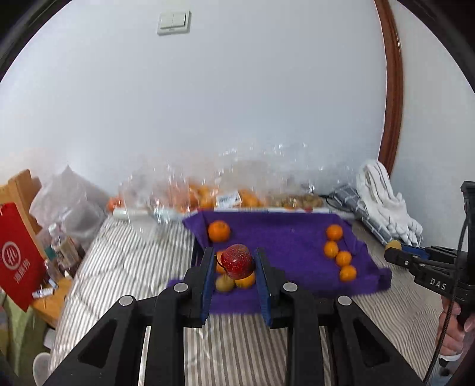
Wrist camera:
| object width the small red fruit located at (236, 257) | 20 mm |
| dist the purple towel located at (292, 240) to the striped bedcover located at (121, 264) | 342 mm |
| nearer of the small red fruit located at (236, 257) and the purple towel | The small red fruit |
